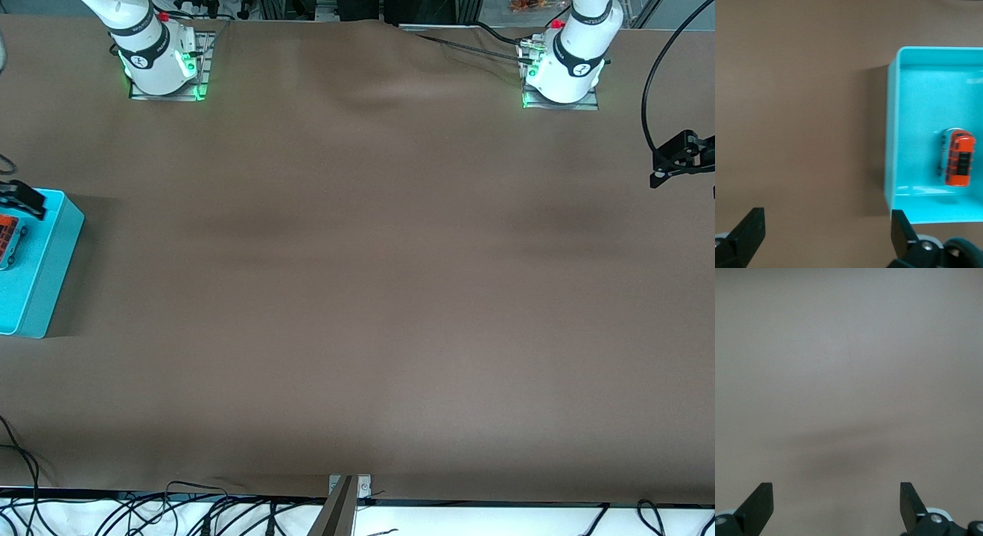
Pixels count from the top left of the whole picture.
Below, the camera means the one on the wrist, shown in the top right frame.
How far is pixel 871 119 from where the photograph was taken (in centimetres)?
46.7

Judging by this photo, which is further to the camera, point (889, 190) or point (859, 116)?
point (859, 116)

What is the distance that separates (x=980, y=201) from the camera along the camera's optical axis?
1.506ft

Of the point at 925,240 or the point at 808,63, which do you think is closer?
the point at 925,240

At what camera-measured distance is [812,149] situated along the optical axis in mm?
467

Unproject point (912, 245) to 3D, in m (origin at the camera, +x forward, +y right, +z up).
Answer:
(0.109, 0.032, -0.057)

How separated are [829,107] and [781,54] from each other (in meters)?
0.15

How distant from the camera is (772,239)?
0.49 meters

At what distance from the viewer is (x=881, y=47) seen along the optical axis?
1.471 feet

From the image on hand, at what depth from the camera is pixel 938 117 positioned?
47.1 cm

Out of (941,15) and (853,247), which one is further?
(853,247)

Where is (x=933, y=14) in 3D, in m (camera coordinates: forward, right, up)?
(0.447, 0.173, 0.246)

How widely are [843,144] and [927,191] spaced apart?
8.78 inches

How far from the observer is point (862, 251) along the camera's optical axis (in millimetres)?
509

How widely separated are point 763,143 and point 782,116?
7.2cm

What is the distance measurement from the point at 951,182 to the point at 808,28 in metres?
0.42

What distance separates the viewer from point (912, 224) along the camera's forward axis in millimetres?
508
